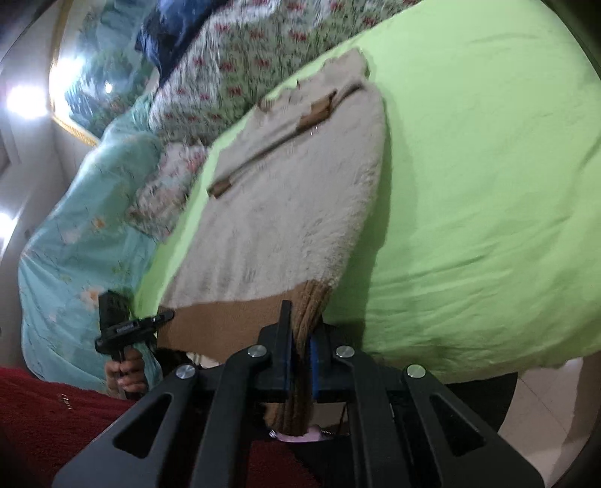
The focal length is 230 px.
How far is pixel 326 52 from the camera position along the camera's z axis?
456mm

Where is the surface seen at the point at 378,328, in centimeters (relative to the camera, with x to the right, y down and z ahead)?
(5.3, 5.5, 14.2)

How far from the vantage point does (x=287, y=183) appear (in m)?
0.288

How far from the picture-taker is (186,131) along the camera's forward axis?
773mm

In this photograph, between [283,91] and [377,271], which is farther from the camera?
[283,91]

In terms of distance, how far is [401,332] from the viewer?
12.8 cm

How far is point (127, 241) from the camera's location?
2.241 feet

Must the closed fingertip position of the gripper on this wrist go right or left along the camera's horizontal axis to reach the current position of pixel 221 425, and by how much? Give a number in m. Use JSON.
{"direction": "left", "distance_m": 0.021}

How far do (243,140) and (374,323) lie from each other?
50.1cm

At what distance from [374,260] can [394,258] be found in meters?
0.017

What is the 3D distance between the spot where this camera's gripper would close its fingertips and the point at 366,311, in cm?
5.3

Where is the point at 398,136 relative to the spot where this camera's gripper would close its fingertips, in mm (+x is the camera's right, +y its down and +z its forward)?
(89, -136, 49)

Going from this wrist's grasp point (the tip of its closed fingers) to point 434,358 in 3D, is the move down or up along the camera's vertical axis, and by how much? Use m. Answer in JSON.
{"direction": "down", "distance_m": 0.029}

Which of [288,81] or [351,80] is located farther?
[288,81]

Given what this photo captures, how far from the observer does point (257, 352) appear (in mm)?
78

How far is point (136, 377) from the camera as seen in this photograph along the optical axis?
270 mm

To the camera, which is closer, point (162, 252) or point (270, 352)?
point (270, 352)

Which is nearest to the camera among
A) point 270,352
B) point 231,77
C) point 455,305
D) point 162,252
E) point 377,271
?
point 270,352

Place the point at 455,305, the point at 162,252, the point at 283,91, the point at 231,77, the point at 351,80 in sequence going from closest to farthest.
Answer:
the point at 455,305 < the point at 351,80 < the point at 283,91 < the point at 231,77 < the point at 162,252

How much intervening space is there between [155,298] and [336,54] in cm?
78.6

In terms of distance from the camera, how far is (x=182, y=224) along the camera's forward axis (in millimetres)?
669

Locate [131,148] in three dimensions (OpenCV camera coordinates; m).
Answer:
(-0.678, -0.395, 0.688)

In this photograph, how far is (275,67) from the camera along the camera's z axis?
1.719 feet

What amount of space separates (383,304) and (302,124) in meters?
0.292

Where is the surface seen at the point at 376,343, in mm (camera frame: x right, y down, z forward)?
(52, 65, 140)

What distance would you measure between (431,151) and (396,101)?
0.330 feet

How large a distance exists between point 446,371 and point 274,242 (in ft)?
0.650
